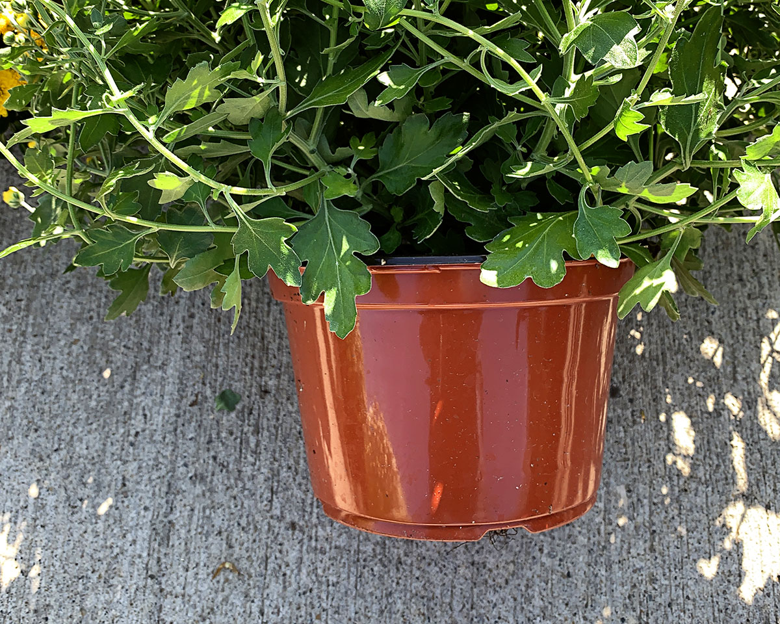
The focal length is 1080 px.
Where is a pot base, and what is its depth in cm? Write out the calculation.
Position in the image: (455, 530)
Opposite edges: (329, 515), (591, 506)
Size in the image = sqrt((591 - 329)^2 + (515 - 506)^2) = 262 px
True size ≈ 15.2 cm
Distance = focal length * true size / size in the image = 1080 * 15.2 / 262 = 62.7 cm
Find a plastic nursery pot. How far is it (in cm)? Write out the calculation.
Position in the image: (459, 398)
Opposite edges: (303, 426), (608, 374)
Size in the image = sqrt((608 - 303)^2 + (426 - 374)^2) = 309 px
True size ≈ 17.5 cm
Distance = focal length * true size / size in the image = 1080 * 17.5 / 309 = 61.2 cm
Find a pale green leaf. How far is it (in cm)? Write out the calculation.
Position in the image: (695, 81)
Opposite edges: (685, 165), (710, 8)
Size in the image = sqrt((710 - 685)^2 + (165 - 8)^2) = 159 px
True size ≈ 7.4 cm
Distance = focal length * true size / size in the image = 1080 * 7.4 / 159 = 50.3 cm
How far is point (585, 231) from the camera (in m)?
0.51
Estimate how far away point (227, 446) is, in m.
0.80
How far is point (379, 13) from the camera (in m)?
0.46
